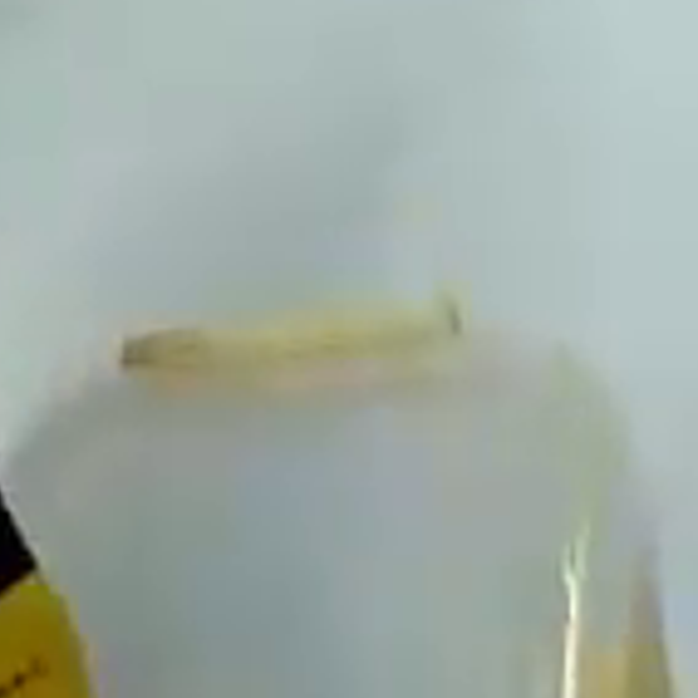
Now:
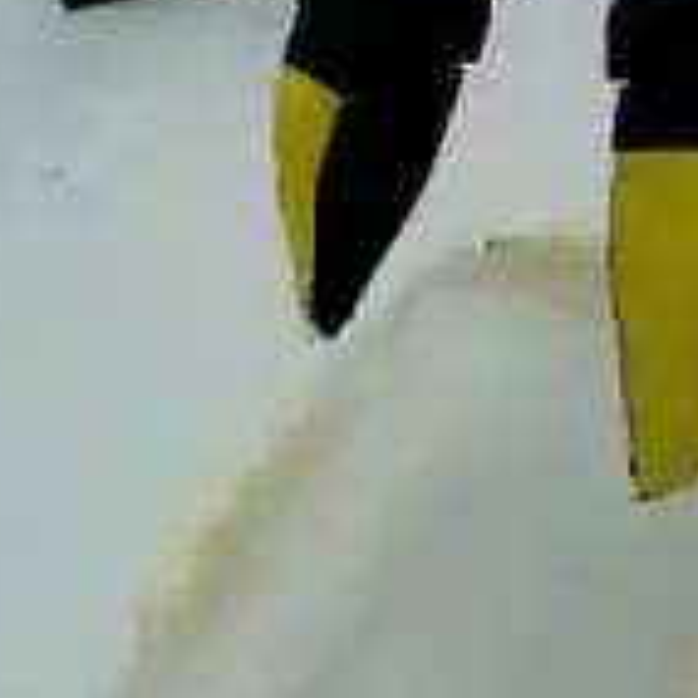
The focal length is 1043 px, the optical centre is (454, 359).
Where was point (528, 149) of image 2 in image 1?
[154, 183]
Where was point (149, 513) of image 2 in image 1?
out of view
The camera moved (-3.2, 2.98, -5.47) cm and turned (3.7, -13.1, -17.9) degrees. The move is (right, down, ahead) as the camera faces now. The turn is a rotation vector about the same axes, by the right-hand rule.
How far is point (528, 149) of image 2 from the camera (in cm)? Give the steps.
Same point in image 1: (154, 183)
Lens distortion: too large to triangulate
Estimated depth: about 40.3 cm
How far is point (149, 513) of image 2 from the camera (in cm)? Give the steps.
Same point in image 1: out of view, so can't triangulate
Estimated depth: about 31.6 cm
